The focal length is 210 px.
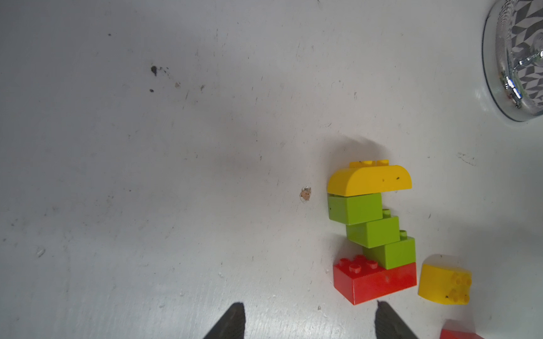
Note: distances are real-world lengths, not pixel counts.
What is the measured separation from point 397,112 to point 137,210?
238mm

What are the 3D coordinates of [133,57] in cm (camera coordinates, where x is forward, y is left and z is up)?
(15.7, 8.8, 6.8)

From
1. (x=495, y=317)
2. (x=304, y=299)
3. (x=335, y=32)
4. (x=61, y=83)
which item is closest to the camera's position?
(x=61, y=83)

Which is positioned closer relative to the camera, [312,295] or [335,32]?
[312,295]

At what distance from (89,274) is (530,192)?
49.2cm

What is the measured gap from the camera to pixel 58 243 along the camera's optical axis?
14.0cm

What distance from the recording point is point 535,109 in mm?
230

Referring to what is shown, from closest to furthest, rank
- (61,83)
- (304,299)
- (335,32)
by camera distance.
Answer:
(61,83) → (304,299) → (335,32)

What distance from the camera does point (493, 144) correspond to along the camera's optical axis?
23.8cm

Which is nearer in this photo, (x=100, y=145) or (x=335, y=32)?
(x=100, y=145)

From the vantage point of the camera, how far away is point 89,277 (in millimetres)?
141

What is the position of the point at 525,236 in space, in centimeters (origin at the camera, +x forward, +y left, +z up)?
(24.4, -35.6, -8.6)

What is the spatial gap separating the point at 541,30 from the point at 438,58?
0.515ft

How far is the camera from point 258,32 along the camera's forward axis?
0.583 ft

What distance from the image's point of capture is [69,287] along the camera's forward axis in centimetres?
13.9

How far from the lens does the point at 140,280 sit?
0.15 m

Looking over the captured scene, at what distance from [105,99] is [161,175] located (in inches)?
2.13

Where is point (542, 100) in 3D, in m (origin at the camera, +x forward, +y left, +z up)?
(0.232, -0.345, 0.085)

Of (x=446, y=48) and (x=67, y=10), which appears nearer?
(x=67, y=10)

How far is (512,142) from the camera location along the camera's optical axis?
247 millimetres

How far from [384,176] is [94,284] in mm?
210

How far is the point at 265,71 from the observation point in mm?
176

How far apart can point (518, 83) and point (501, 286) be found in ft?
0.79
